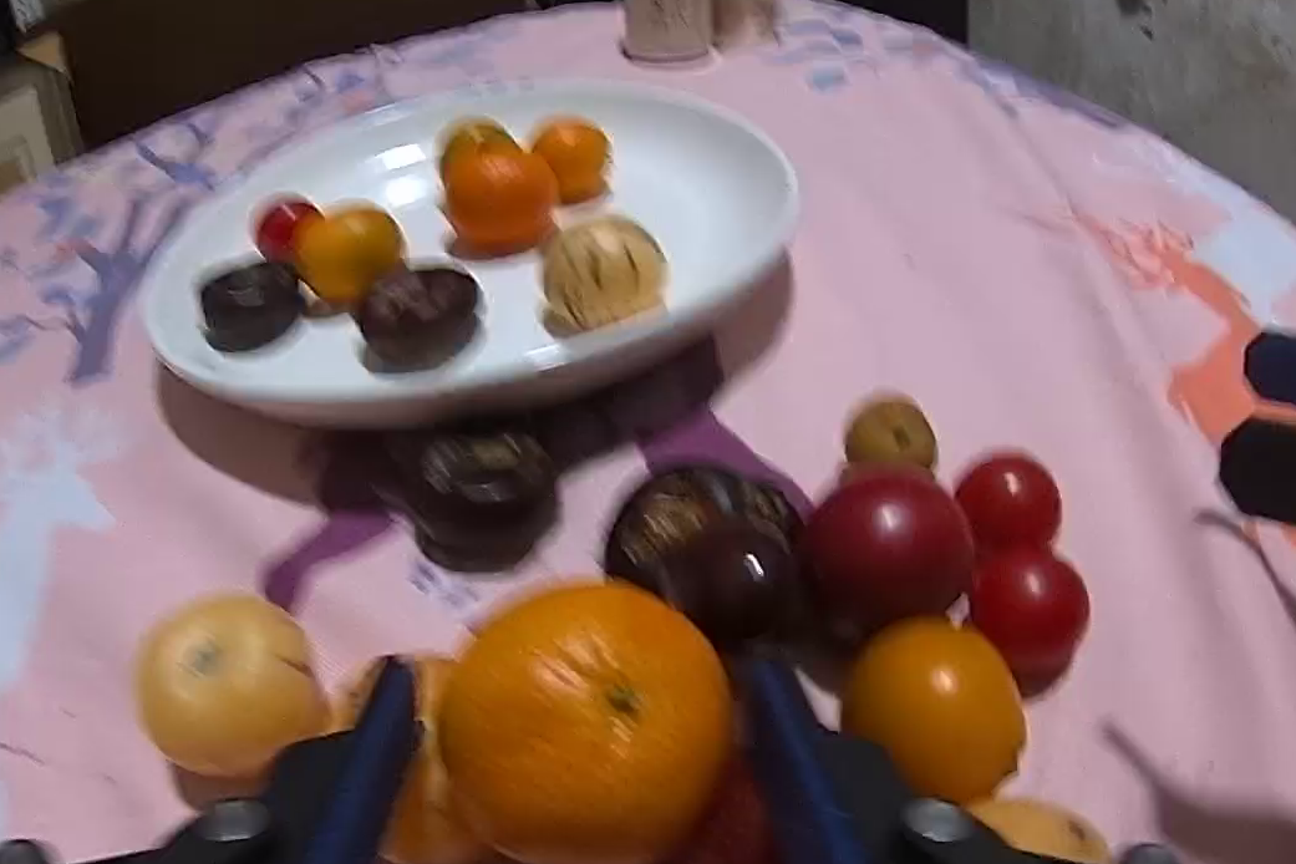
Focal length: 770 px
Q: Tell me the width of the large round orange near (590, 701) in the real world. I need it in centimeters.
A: 4.2 cm
